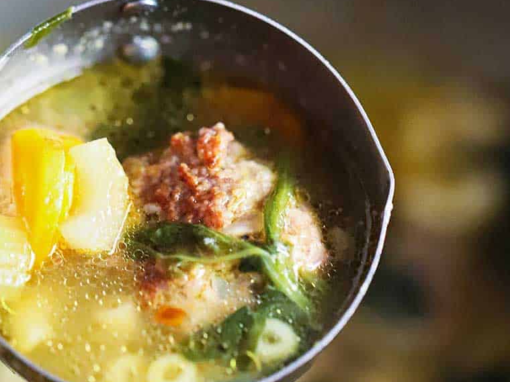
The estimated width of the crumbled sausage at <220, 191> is 24 mm.
